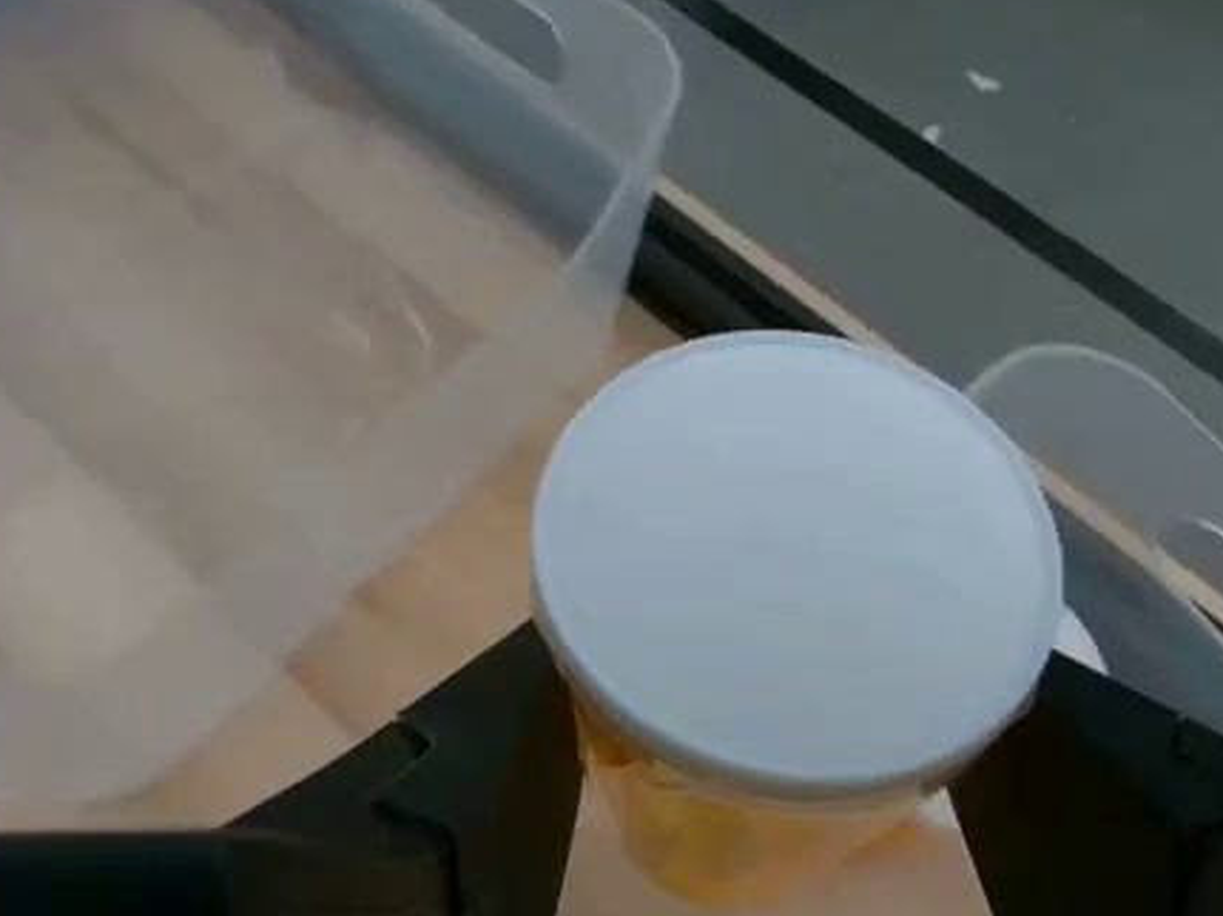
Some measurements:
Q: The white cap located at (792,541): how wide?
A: Approximately 4.5 cm.
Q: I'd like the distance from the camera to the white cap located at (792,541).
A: I'd say 7.9 cm.
